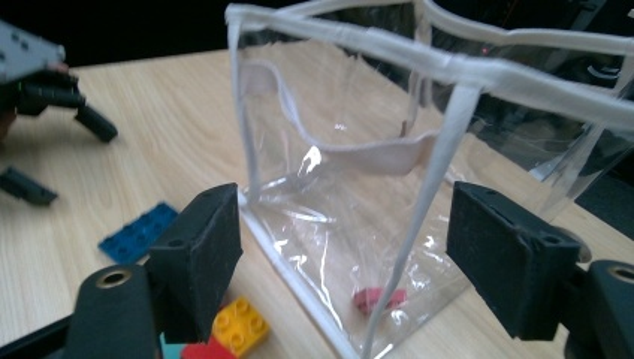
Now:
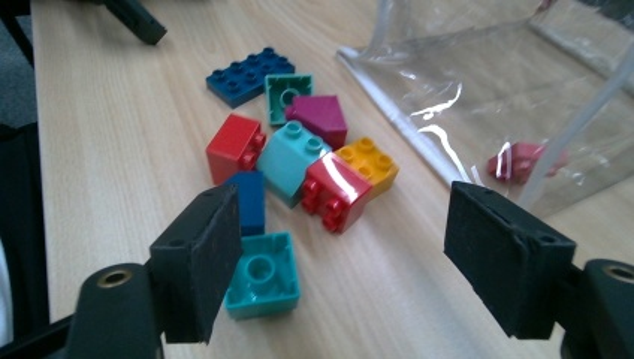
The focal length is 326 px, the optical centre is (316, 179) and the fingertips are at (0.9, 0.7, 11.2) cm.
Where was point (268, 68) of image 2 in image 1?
[159, 226]
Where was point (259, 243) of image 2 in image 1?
out of view
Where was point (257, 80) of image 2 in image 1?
[149, 240]
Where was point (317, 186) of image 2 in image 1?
out of view
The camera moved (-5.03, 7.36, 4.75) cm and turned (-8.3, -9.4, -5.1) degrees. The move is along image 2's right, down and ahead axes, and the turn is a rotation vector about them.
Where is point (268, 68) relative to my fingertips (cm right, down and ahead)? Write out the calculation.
Same point in image 1: (159, 226)
Lens distortion: small
Without the rotation = (159, 226) rotated by (8.3, 9.4, 5.1) degrees = (220, 166)
Parallax in y = 166 − 68 = 98 px
Pixels from centre = 166 − 179 = -13 px
Depth = (focal length × move down − pixels from centre × move ahead) / parallax = (326 × 7.36 − (-13) × 4.75) / 98 = (2399.36 − (-61.75)) / 98 = 2461.11 / 98 = 25.1 cm
Right of the camera = (x − centre x) × depth / focal length = (268 − 316) × 25.1 / 326 = -3.7 cm
Down from the camera = (y − centre y) × depth / focal length = (68 − 179) × 25.1 / 326 = -8.5 cm
From the fingertips = (right, down, depth) − fingertips = (-3.7, -8.5, 25.1) − (0.9, 0.7, 11.2) = (-4.6, -9.2, 13.9) cm
Would closing now pinch that exact spot? no
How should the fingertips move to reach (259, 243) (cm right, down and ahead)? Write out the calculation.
Same point in image 1: out of view, so can't triangulate
Depth ≈ 15.5 cm
Right of the camera = (x − centre x) × depth / focal length = (259 − 316) × 15.5 / 326 = -2.7 cm
Down from the camera = (y − centre y) × depth / focal length = (243 − 179) × 15.5 / 326 = 3.0 cm
From the fingertips = (right, down, depth) − fingertips = (-2.7, 3.0, 15.5) − (0.9, 0.7, 11.2) = (-3.6, 2.3, 4.3) cm
Would closing now pinch that exact spot? no
